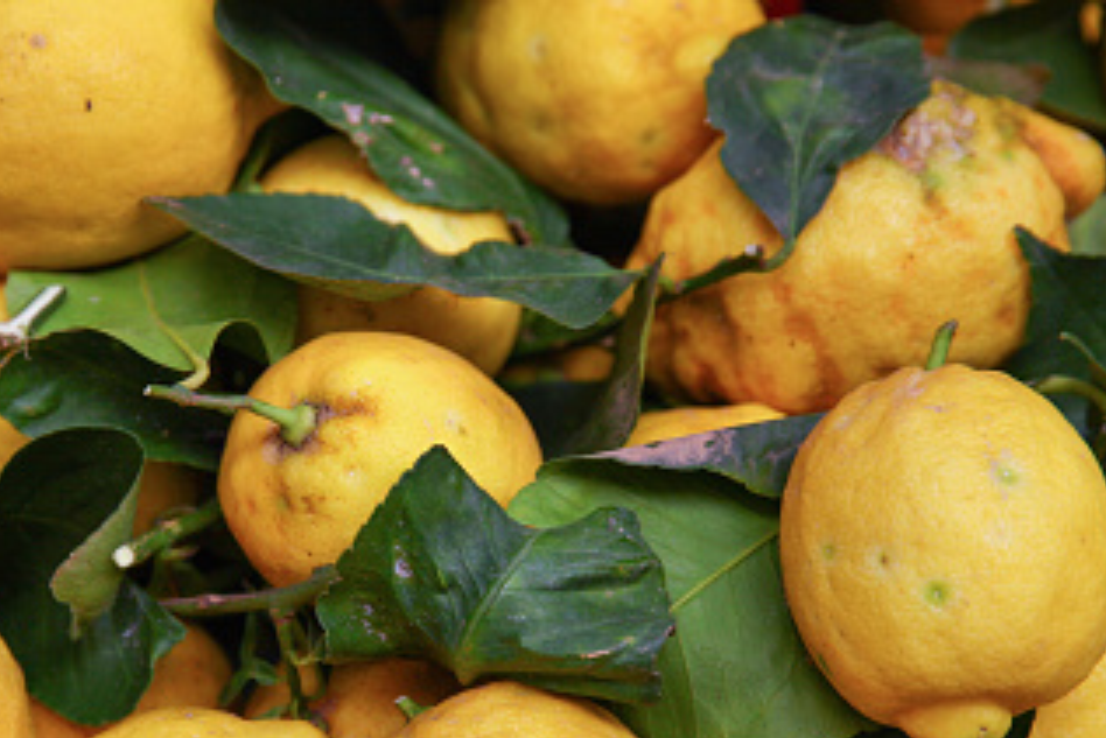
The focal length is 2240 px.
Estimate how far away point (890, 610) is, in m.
0.402
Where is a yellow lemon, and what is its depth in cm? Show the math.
Position in the image: (866, 257)
Opposite edges: (649, 348), (1104, 159)
Apparent size = √((1104 − 649)² + (348 − 159)²) = 493 px
Actual size ≈ 10.4 cm
Depth = focal length × actual size ÷ apparent size = 2240 × 10.4 ÷ 493 = 47.3 cm
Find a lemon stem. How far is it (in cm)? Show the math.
Position in the image: (232, 403)
Opposite edges: (145, 389), (316, 424)
Apparent size = √((316 − 145)² + (424 − 389)²) = 175 px
Actual size ≈ 3.4 cm
Depth = focal length × actual size ÷ apparent size = 2240 × 3.4 ÷ 175 = 43.5 cm
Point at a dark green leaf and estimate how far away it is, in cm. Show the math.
Position in the image: (397, 253)
Opposite edges: (159, 204), (624, 292)
Apparent size = √((624 − 159)² + (292 − 204)²) = 473 px
Actual size ≈ 9.9 cm
Depth = focal length × actual size ÷ apparent size = 2240 × 9.9 ÷ 473 = 46.9 cm
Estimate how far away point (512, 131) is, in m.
0.515
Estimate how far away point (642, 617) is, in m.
0.411
